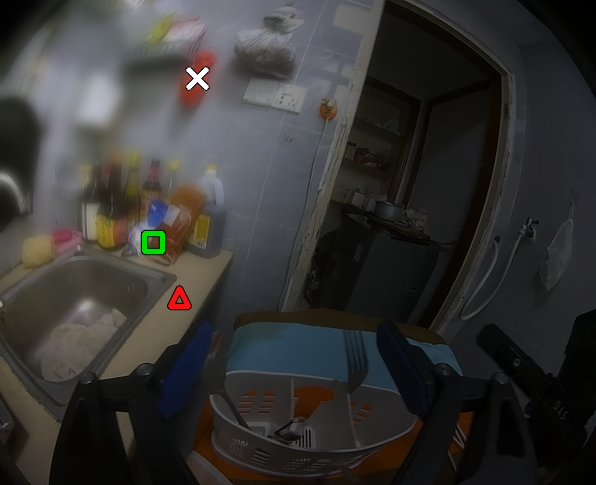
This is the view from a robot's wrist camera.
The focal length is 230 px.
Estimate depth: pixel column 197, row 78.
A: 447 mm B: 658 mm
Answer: A
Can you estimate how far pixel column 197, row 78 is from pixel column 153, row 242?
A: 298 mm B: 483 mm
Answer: B
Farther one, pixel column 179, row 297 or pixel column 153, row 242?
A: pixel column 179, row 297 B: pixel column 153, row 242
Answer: B
